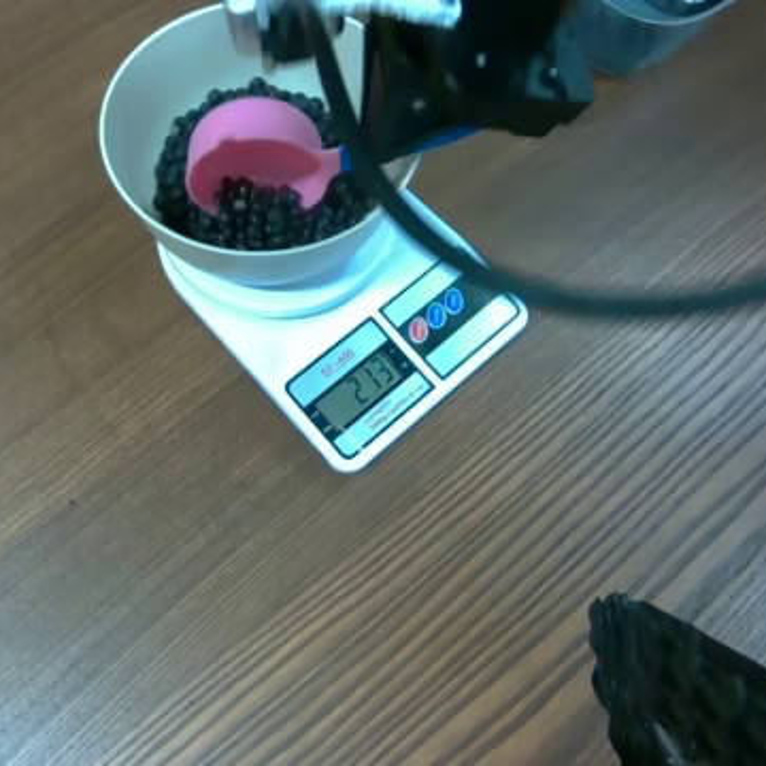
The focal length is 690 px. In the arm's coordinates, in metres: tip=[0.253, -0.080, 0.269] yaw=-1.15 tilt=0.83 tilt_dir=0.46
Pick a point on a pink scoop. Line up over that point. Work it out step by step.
Pink scoop: pixel (256, 139)
Going straight down, the gripper lands at: (310, 645)
Error right in the image ≈ -0.026 m
Error up in the image ≈ 0.242 m
Image right, in the arm's axes = (cos(yaw), sin(yaw)) = (cos(-1.15), sin(-1.15)) = (0.408, -0.913)
Image up, in the arm's axes = (-sin(yaw), cos(yaw)) = (0.913, 0.408)
Move = error right × image right + error up × image up = -0.026 × (0.408, -0.913) + 0.242 × (0.913, 0.408) = (0.210, 0.122) m
New position = tip + move = (0.253, -0.080) + (0.210, 0.122) = (0.463, 0.042) m
Length of the move = √(0.210² + 0.122²) = 0.243 m
Lined up before the move (within 0.02 m)? 0.243 ≥ 0.02, so no
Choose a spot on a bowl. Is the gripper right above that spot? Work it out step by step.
Bowl: pixel (186, 62)
Going straight down, the gripper lands at: (310, 645)
Error right in the image ≈ -0.069 m
Error up in the image ≈ 0.306 m
Image right, in the arm's axes = (cos(yaw), sin(yaw)) = (cos(-1.15), sin(-1.15)) = (0.408, -0.913)
Image up, in the arm's axes = (-sin(yaw), cos(yaw)) = (0.913, 0.408)
Move = error right × image right + error up × image up = -0.069 × (0.408, -0.913) + 0.306 × (0.913, 0.408) = (0.251, 0.188) m
New position = tip + move = (0.253, -0.080) + (0.251, 0.188) = (0.504, 0.108) m
Length of the move = √(0.251² + 0.188²) = 0.314 m
Lined up (within 0.02 m)? 0.314 ≥ 0.02, so no
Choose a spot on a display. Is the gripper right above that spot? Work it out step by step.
Display: pixel (375, 375)
Going straight down, the gripper lands at: (310, 645)
Error right in the image ≈ 0.037 m
Error up in the image ≈ 0.143 m
Image right, in the arm's axes = (cos(yaw), sin(yaw)) = (cos(-1.15), sin(-1.15)) = (0.408, -0.913)
Image up, in the arm's axes = (-sin(yaw), cos(yaw)) = (0.913, 0.408)
Move = error right × image right + error up × image up = 0.037 × (0.408, -0.913) + 0.143 × (0.913, 0.408) = (0.146, 0.025) m
New position = tip + move = (0.253, -0.080) + (0.146, 0.025) = (0.399, -0.055) m
Length of the move = √(0.146² + 0.025²) = 0.148 m
Lined up (within 0.02 m)? 0.148 ≥ 0.02, so no
